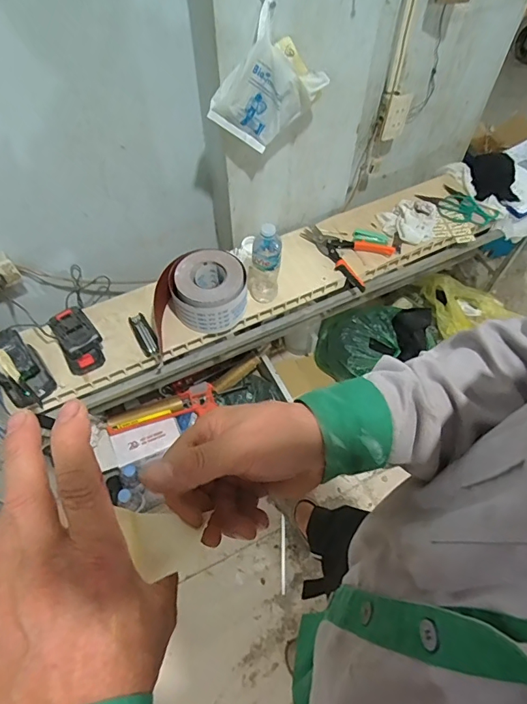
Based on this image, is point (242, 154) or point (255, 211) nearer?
point (242, 154)

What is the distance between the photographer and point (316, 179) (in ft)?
3.762

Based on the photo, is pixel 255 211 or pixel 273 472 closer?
pixel 273 472

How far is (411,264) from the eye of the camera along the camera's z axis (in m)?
1.183

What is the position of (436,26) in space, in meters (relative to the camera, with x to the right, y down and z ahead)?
(0.405, -0.764, 1.043)

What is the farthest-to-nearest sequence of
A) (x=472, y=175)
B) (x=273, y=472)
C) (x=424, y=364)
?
(x=472, y=175), (x=424, y=364), (x=273, y=472)

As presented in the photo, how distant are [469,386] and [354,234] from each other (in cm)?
90.4

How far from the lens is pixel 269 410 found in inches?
11.69

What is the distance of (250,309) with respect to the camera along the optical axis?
1.063 meters

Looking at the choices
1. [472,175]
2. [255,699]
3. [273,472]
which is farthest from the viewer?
[472,175]

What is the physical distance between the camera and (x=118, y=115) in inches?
34.40

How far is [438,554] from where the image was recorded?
0.883 ft

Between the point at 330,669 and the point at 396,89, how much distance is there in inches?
49.16

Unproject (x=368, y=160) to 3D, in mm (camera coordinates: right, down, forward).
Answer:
(301, -545, 1267)

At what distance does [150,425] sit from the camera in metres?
1.276

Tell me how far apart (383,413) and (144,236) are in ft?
3.171

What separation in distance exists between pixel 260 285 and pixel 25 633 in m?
0.883

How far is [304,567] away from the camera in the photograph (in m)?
1.228

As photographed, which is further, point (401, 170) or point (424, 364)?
point (401, 170)

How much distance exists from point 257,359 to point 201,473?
1.114 metres

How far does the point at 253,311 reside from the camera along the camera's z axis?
41.92 inches

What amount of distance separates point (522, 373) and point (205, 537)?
10.09 inches

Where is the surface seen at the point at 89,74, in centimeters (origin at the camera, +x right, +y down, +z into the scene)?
(-31.2, -49.6, 79.5)
